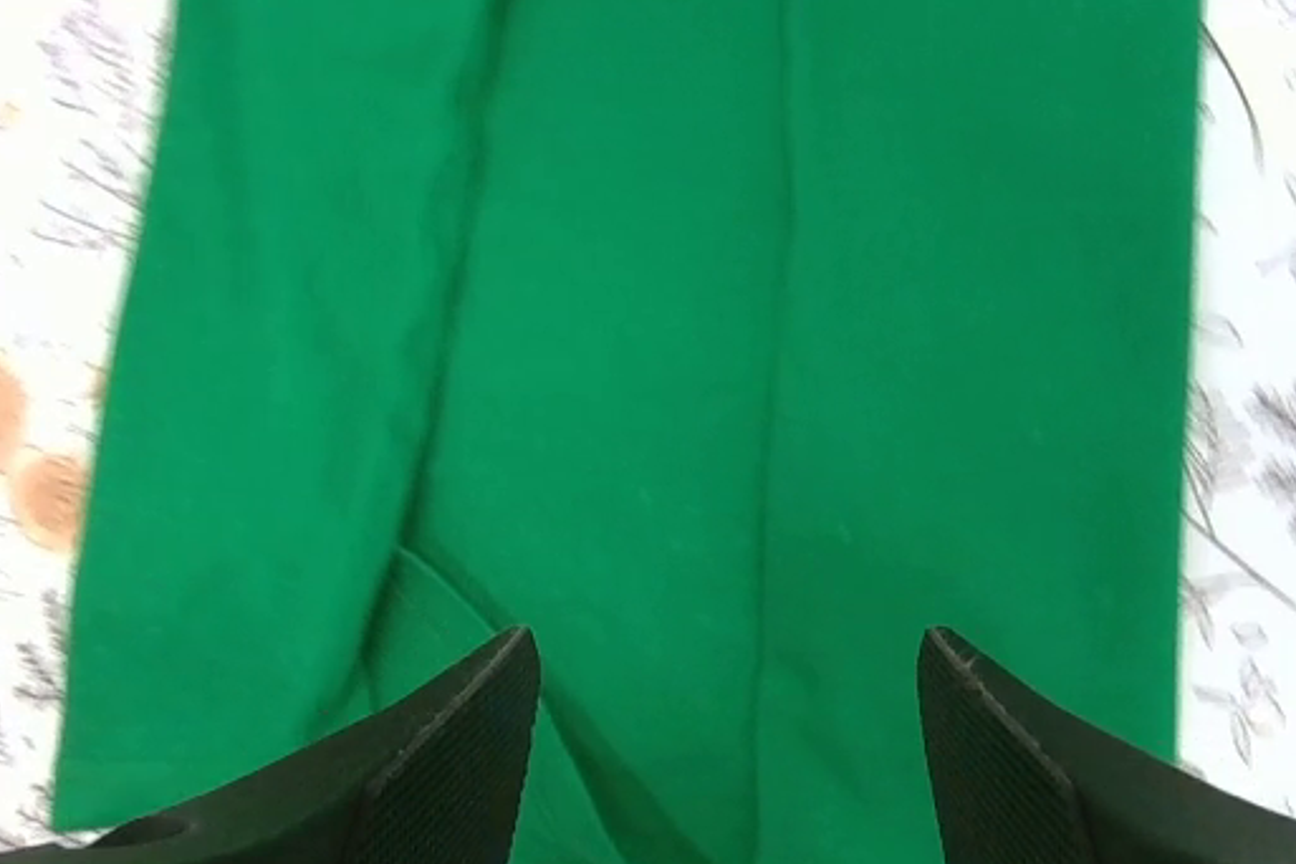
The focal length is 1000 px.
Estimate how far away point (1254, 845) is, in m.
0.071
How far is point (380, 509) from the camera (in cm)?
25.6
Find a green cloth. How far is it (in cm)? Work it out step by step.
Pixel: (678, 291)
Endpoints: (106, 411), (1182, 450)
Size in pixels = √((1182 − 106)² + (450 − 411)²) = 1077 px
Physical size ≈ 28.1 cm
Depth = focal length × physical size / size in pixels = 1000 × 28.1 / 1077 = 26.1 cm
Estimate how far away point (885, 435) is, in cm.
23.3
